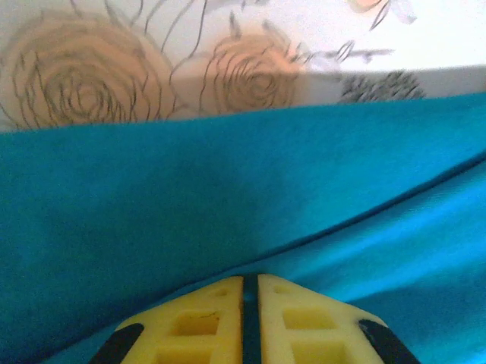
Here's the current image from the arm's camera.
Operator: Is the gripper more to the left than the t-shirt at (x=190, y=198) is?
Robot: no
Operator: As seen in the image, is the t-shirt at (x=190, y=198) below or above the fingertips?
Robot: above
